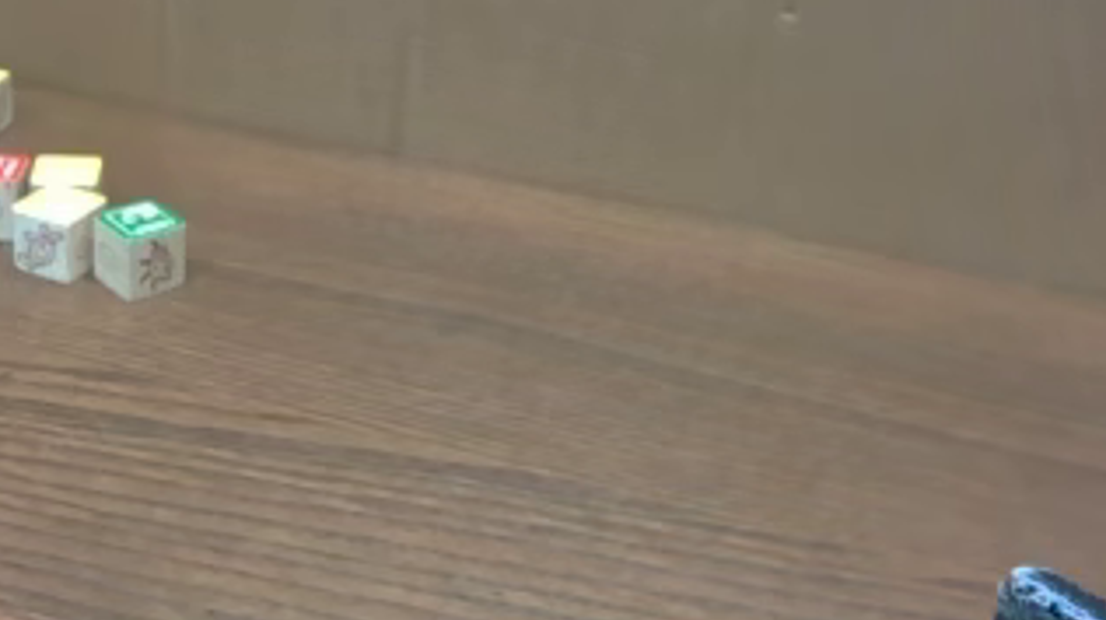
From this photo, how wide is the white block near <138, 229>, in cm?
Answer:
3.7cm
